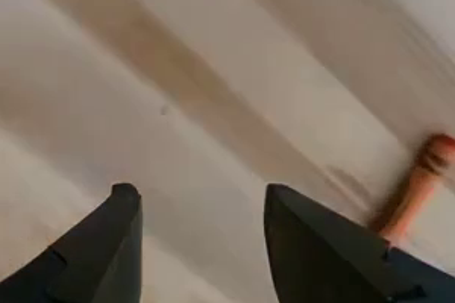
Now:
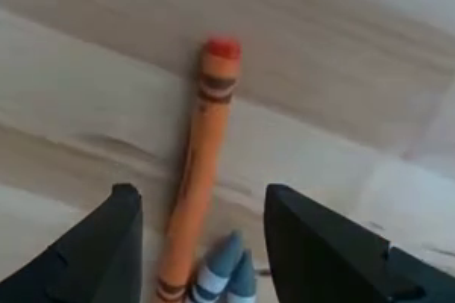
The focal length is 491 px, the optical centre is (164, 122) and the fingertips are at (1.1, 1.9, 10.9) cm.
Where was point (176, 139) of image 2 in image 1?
[389, 191]
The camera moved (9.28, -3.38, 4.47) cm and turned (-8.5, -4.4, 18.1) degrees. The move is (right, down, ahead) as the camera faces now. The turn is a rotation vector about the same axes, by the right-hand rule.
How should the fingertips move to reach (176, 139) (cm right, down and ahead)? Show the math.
In image 1: (389, 191)
Lens distortion: small
Without the rotation = (389, 191) rotated by (8.5, 4.4, -18.1) degrees = (435, 38)
Disparity in x = 435 - 176 = 259 px
Pixels from centre = 435 - 164 = 271 px
Depth = (focal length · move right - pixels from centre · move ahead) / disparity = (491 · 9.28 - 271 · 4.47) / 259 = (4556.48 - 1211.37) / 259 = 3345.11 / 259 = 12.9 cm
Right of the camera = (x - centre x) · depth / focal length = (176 - 164) · 12.9 / 491 = 0.3 cm
Down from the camera = (y - centre y) · depth / focal length = (139 - 122) · 12.9 / 491 = 0.4 cm
Offset = (right, down, depth) - fingertips = (0.3, 0.4, 12.9) - (1.1, 1.9, 10.9) = (-0.8, -1.5, 2.0) cm
Between the fingers? no
